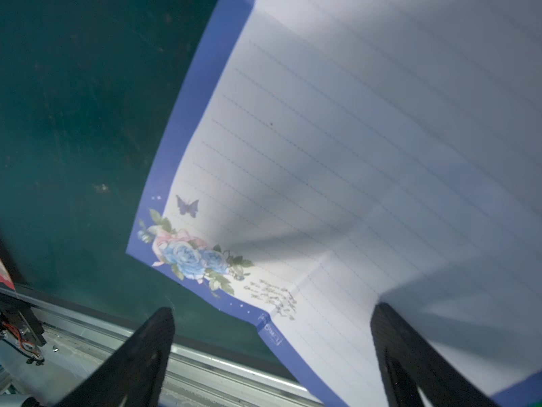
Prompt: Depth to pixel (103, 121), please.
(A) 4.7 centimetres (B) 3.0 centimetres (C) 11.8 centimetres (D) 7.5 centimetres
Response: C

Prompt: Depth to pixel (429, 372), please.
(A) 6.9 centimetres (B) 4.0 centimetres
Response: A

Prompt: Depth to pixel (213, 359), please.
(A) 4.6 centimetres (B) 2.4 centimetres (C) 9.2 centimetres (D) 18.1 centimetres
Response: D

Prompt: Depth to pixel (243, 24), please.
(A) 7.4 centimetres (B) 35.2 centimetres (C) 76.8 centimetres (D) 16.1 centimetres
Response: A

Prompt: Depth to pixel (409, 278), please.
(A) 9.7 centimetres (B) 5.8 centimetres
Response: A

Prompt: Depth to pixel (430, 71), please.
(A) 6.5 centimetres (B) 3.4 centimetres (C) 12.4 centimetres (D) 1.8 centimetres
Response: A

